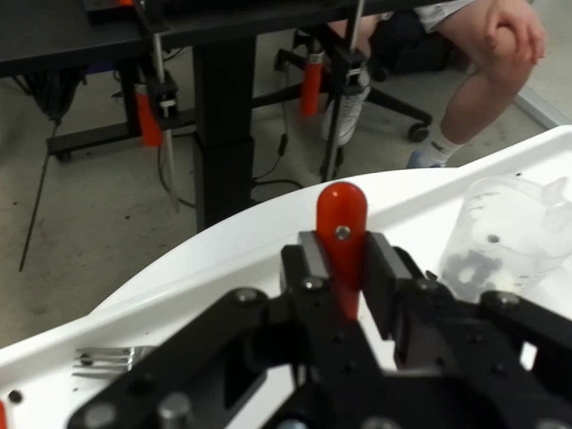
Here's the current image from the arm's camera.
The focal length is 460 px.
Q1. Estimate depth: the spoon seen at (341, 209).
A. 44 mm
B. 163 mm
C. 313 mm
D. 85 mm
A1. B

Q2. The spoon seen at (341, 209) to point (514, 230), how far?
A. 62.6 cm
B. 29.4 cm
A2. B

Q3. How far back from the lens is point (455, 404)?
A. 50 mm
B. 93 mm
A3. B

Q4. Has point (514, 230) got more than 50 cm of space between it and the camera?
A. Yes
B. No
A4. B

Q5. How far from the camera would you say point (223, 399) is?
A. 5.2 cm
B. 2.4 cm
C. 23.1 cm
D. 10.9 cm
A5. D

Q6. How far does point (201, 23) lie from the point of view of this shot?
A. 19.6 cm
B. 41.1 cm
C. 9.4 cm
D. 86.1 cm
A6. B

